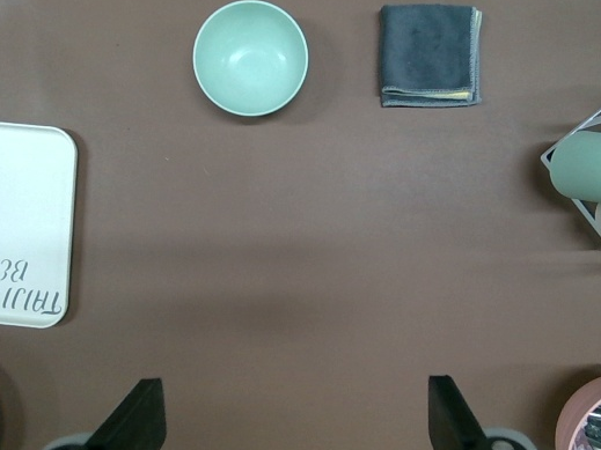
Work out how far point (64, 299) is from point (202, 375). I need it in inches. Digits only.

8.2

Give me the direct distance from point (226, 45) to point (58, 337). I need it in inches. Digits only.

17.5

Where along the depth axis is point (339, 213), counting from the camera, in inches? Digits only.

22.6

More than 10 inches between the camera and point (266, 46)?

yes

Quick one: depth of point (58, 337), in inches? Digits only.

24.4

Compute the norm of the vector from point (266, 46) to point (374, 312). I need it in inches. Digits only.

14.3

